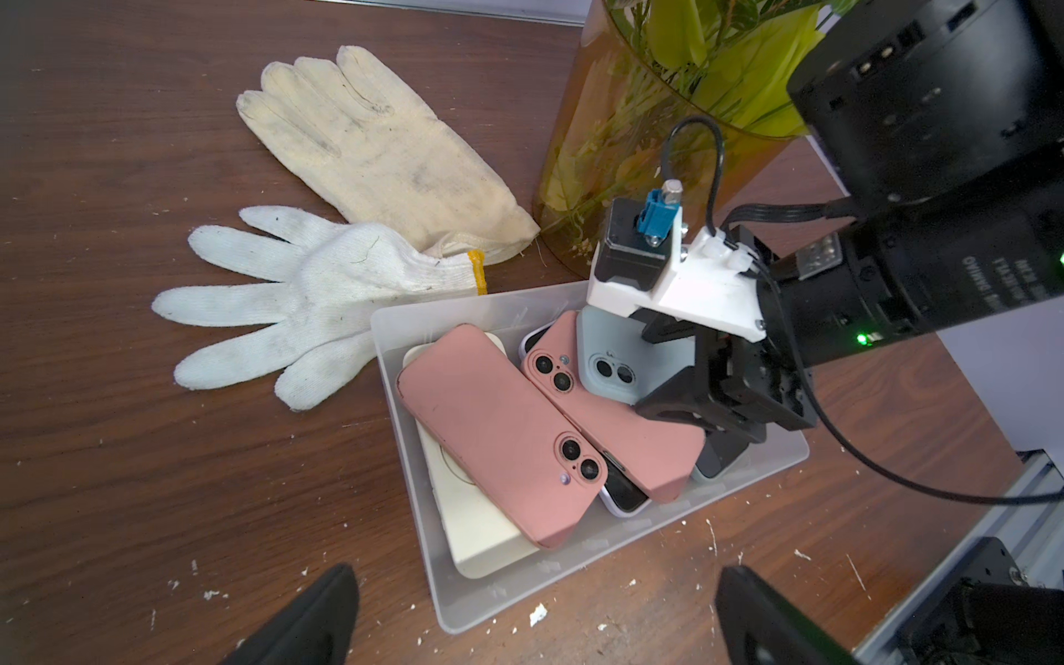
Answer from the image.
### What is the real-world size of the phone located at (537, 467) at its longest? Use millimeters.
About 147 mm.

